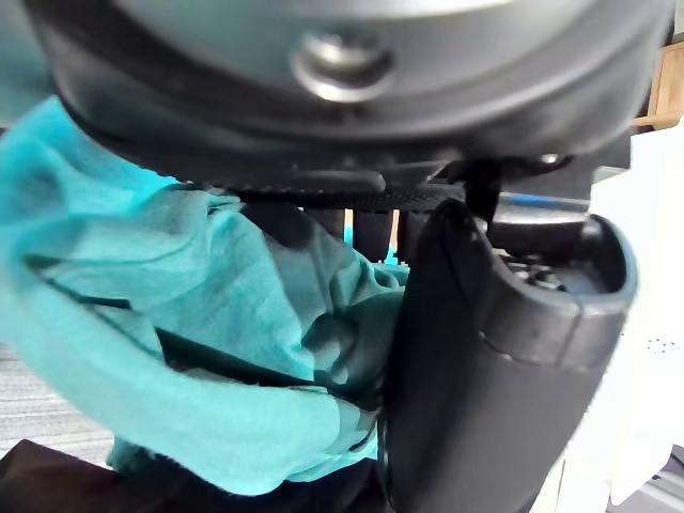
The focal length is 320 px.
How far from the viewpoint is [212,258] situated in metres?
0.067

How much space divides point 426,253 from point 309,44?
0.041 metres

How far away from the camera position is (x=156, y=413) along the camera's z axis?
59 millimetres

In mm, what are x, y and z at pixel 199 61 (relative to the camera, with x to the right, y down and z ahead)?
(-20, -28, 41)

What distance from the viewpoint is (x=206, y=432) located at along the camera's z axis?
6.2cm

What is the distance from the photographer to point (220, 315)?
6.5cm

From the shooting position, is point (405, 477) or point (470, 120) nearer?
point (470, 120)

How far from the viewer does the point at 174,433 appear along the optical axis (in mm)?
61

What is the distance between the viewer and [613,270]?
5.3cm

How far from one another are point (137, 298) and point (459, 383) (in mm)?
61

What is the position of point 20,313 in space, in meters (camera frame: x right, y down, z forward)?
(-0.056, 0.007, 0.052)

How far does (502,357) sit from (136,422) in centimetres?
6.6

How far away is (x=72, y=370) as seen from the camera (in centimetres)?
5.6

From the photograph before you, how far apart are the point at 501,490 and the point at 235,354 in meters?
0.057

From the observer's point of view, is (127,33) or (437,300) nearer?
(127,33)

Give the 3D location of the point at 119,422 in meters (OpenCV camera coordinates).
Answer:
(-0.045, 0.028, 0.060)

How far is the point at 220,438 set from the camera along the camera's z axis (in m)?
0.063

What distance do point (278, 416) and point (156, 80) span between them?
0.201 ft

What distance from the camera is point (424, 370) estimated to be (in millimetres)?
63

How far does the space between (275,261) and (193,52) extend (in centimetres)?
4.0

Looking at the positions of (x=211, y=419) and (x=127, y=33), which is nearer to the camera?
(x=127, y=33)
